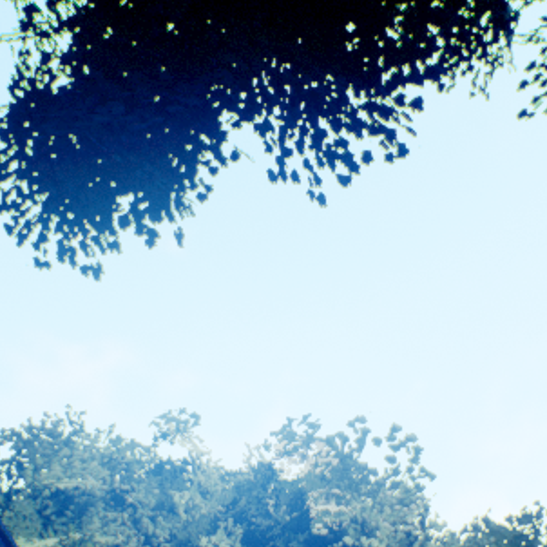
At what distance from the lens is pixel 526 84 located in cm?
1349

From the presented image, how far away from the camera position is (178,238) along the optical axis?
11859mm

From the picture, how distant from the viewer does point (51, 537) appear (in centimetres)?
2655

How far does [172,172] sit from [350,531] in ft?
60.5

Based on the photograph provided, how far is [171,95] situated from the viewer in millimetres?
12410

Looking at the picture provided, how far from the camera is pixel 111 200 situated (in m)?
10.9

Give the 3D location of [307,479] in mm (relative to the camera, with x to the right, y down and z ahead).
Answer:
(1739, 10587, 28374)

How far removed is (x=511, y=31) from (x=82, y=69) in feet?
36.3

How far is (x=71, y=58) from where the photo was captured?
12.7 meters

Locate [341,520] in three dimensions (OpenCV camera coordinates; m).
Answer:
(3.08, 11.16, 24.58)

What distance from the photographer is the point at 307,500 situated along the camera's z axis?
27.1 meters

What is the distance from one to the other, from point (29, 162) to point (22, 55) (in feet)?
14.0

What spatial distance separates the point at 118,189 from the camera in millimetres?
11722

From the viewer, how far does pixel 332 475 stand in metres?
28.1

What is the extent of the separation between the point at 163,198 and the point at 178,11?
5.61 metres

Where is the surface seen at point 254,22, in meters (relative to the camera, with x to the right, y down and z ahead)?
(-0.39, -5.36, 13.96)
